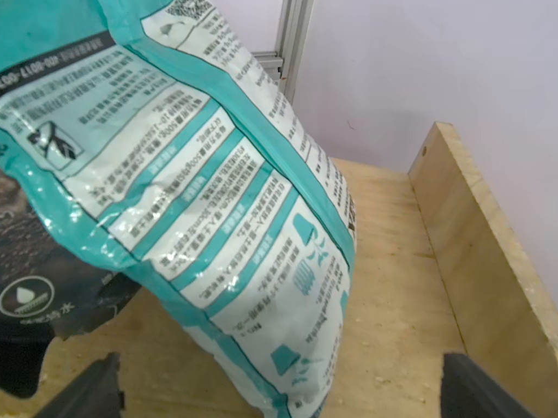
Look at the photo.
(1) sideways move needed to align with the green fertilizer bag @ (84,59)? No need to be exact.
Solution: 6 centimeters to the left
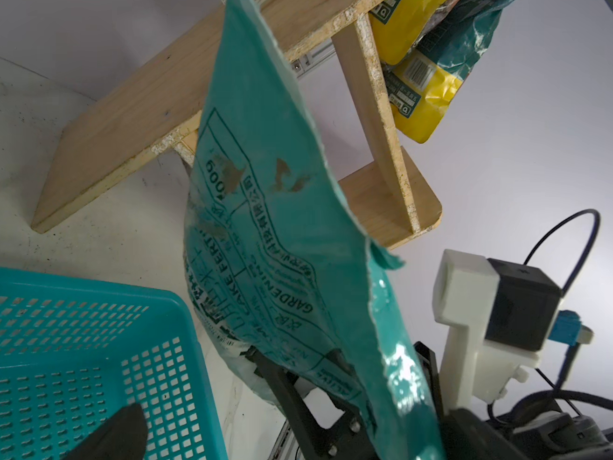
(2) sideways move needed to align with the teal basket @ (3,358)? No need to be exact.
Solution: 27 centimeters to the left
